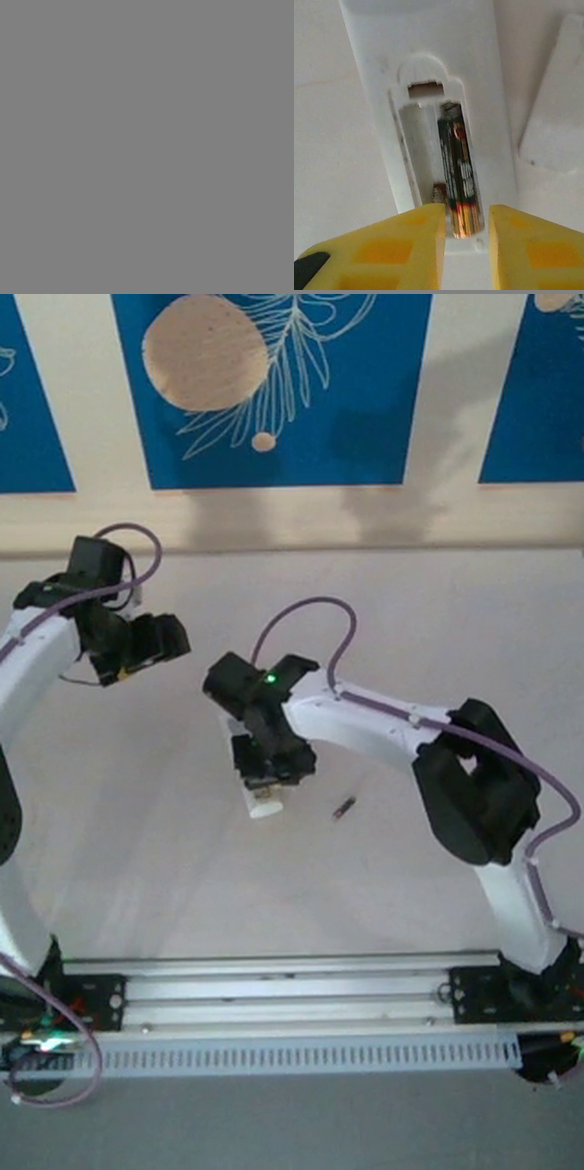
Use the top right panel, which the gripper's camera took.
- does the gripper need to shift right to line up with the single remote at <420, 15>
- no
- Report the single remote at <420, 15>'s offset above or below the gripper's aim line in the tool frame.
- up: 5.3 cm
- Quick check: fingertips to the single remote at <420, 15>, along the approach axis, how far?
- 2.9 cm
